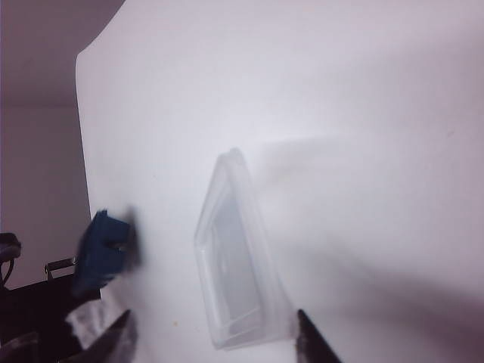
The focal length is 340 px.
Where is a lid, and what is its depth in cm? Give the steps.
Position in the image: (237, 257)
Opposite edges: (219, 156), (256, 344)
Apparent span = √((256 - 219)² + (344 - 156)²) = 192 px
Actual span ≈ 10.5 cm
Depth = focal length · actual span / apparent span = 340 · 10.5 / 192 = 18.6 cm
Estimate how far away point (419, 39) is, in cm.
9.9
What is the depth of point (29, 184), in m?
2.90
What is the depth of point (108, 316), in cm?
51.8
